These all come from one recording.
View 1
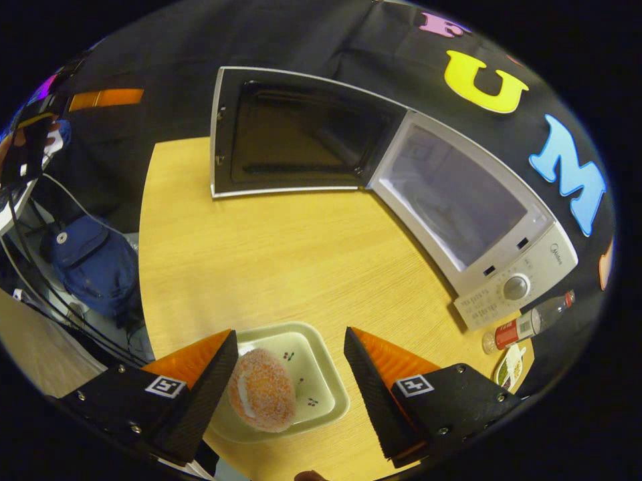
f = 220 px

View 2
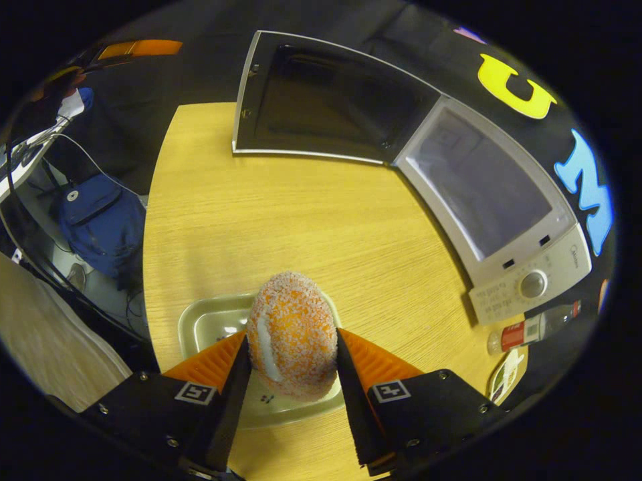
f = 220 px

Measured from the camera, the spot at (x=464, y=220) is 15 inches away.
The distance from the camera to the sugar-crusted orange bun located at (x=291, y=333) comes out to 4 inches.
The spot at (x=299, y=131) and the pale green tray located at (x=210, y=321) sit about 13 inches from each other.
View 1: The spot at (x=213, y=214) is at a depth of 13 inches.
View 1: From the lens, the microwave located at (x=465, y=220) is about 14 inches away.
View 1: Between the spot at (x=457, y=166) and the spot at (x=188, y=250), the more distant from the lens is the spot at (x=457, y=166).
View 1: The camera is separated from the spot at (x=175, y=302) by 8 inches.
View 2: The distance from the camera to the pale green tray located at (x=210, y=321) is 7 inches.
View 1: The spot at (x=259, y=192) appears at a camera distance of 15 inches.
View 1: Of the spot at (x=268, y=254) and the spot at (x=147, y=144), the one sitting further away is the spot at (x=147, y=144).
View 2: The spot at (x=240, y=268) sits 9 inches from the camera.
